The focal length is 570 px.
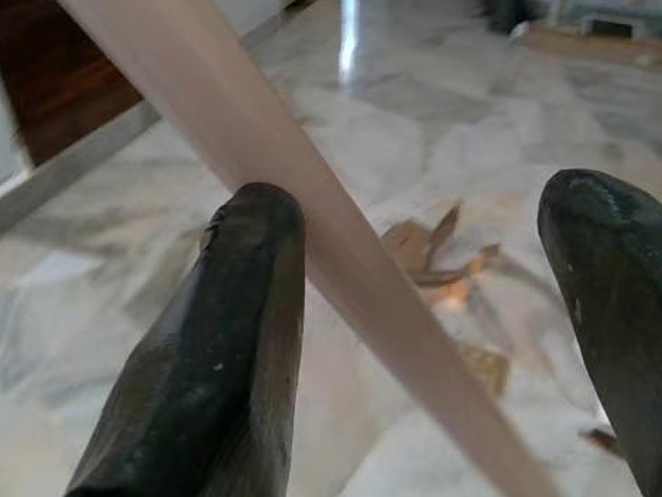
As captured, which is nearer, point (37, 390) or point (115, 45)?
point (115, 45)

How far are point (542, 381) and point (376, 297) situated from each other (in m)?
1.01

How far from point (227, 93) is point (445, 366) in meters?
0.08

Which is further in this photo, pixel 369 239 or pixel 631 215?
pixel 369 239

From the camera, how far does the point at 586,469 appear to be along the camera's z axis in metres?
0.89

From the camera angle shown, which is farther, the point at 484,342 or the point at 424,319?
the point at 484,342

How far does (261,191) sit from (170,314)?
3.3 cm

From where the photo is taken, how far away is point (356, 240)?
0.366 feet

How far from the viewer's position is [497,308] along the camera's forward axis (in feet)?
3.81

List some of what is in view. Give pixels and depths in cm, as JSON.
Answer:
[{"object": "handle", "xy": [273, 171], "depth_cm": 9.9}]

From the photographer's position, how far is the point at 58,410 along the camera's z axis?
38.72 inches

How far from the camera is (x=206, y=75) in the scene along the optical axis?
89 mm

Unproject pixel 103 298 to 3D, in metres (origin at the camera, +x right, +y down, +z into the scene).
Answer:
(-0.457, 0.101, 1.181)

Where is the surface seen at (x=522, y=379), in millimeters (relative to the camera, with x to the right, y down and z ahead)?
(351, 240, 1025)

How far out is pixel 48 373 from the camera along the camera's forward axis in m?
1.04

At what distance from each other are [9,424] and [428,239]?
882 millimetres

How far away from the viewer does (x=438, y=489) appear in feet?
2.87

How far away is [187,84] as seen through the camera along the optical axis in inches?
3.51
